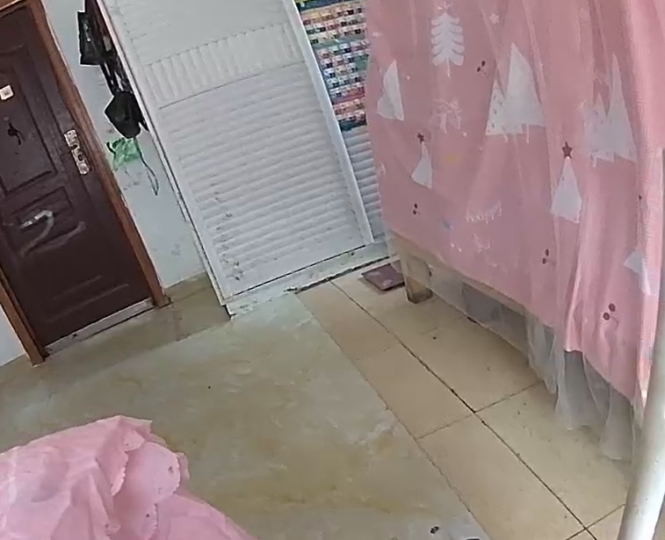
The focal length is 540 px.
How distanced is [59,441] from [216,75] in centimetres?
215.2

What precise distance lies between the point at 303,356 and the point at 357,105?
4.117 feet

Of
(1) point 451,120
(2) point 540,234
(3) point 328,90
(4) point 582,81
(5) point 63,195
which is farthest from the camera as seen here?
(5) point 63,195

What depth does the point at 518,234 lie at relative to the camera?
4.364ft

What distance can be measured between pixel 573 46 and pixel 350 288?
158.2 centimetres

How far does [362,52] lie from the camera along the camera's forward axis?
8.025ft

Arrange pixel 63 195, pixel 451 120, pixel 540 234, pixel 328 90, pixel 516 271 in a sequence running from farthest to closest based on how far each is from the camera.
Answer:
pixel 63 195, pixel 328 90, pixel 451 120, pixel 516 271, pixel 540 234

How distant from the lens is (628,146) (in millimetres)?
932

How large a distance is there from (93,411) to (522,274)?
1.711m

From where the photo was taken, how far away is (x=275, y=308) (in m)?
2.440

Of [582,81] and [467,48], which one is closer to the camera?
[582,81]

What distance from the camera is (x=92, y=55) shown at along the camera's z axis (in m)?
2.081

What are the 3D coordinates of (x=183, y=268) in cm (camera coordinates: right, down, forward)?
(-84.2, -2.8, 300.4)

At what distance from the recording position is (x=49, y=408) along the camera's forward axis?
7.114ft

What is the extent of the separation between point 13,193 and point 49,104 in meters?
0.534

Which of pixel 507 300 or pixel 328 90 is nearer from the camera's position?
pixel 507 300

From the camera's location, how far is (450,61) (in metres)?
1.441

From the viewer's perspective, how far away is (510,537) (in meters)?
0.986

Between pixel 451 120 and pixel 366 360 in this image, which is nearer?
pixel 451 120

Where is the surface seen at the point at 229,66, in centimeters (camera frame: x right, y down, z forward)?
(-41.5, -91.6, 222.9)

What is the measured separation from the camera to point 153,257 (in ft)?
9.618

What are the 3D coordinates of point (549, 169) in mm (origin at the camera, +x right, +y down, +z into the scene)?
(497, -256, 1170)

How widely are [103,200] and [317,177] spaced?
120.0 centimetres
